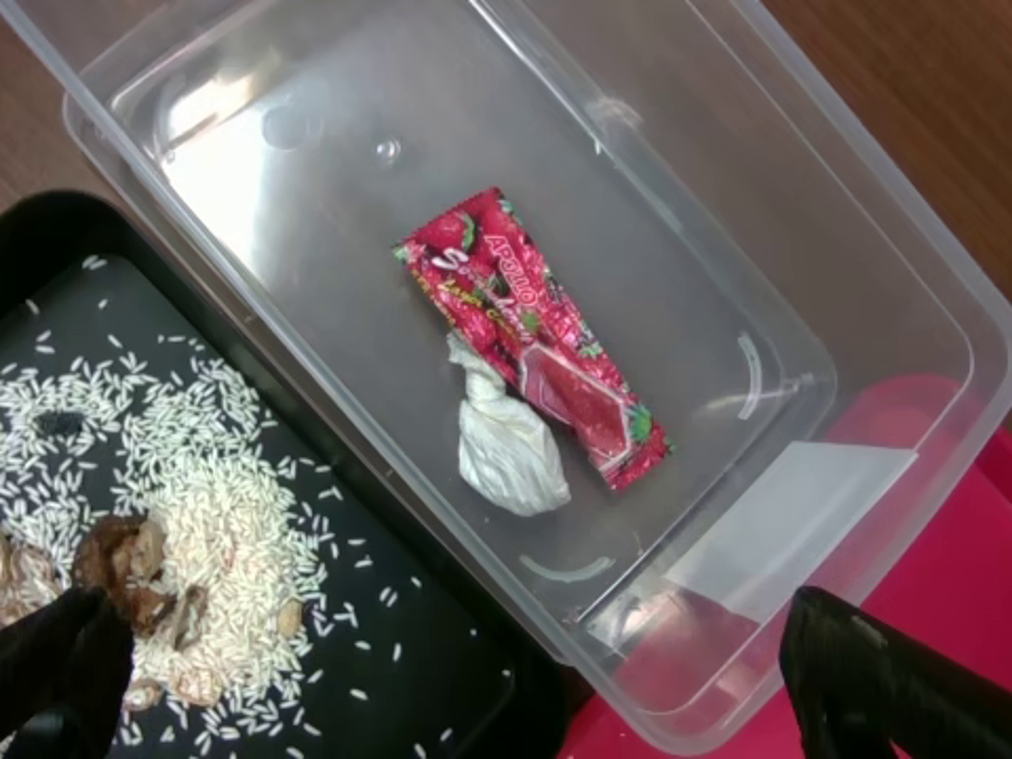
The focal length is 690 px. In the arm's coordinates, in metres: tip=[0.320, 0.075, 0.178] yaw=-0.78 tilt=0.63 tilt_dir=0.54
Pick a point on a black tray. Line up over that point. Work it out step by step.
Black tray: at (471, 684)
Spot straight below the gripper: (372, 531)
Gap right in the picture: about 0.041 m
Gap up in the picture: about -0.062 m
Picture right, in the arm's axes = (cos(yaw), sin(yaw)) = (cos(-0.78), sin(-0.78)) = (0.711, -0.703)
Picture up, in the arm's axes = (-sin(yaw), cos(yaw)) = (0.703, 0.711)
Move = gap right * picture right + gap up * picture up = 0.041 * (0.711, -0.703) + (-0.062) * (0.703, 0.711) = (-0.014, -0.073) m
New position = tip + move = (0.320, 0.075) + (-0.014, -0.073) = (0.306, 0.002) m
Length of the move = sqrt((-0.014)^2 + (-0.073)^2) = 0.074 m
Lined up already (within 0.02 m)? 0.074 >= 0.02, so no
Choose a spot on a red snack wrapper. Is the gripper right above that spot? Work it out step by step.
Red snack wrapper: at (471, 256)
Spot straight below the gripper: (372, 531)
Gap right in the picture: about 0.036 m
Gap up in the picture: about 0.112 m
Picture right, in the arm's axes = (cos(yaw), sin(yaw)) = (cos(-0.78), sin(-0.78)) = (0.711, -0.703)
Picture up, in the arm's axes = (-sin(yaw), cos(yaw)) = (0.703, 0.711)
Move = gap right * picture right + gap up * picture up = 0.036 * (0.711, -0.703) + 0.112 * (0.703, 0.711) = (0.104, 0.054) m
New position = tip + move = (0.320, 0.075) + (0.104, 0.054) = (0.424, 0.129) m
Length of the move = sqrt(0.104^2 + 0.054^2) = 0.117 m
Lined up (within 0.02 m)? 0.117 >= 0.02, so no
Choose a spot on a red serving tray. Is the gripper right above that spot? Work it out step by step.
Red serving tray: at (1006, 589)
Spot straight below the gripper: (372, 531)
Gap right in the picture: about 0.303 m
Gap up in the picture: about -0.029 m
Picture right, in the arm's axes = (cos(yaw), sin(yaw)) = (cos(-0.78), sin(-0.78)) = (0.711, -0.703)
Picture up, in the arm's axes = (-sin(yaw), cos(yaw)) = (0.703, 0.711)
Move = gap right * picture right + gap up * picture up = 0.303 * (0.711, -0.703) + (-0.029) * (0.703, 0.711) = (0.195, -0.234) m
New position = tip + move = (0.320, 0.075) + (0.195, -0.234) = (0.515, -0.159) m
Length of the move = sqrt(0.195^2 + (-0.234)^2) = 0.305 m
Lined up (within 0.02 m)? 0.305 >= 0.02, so no
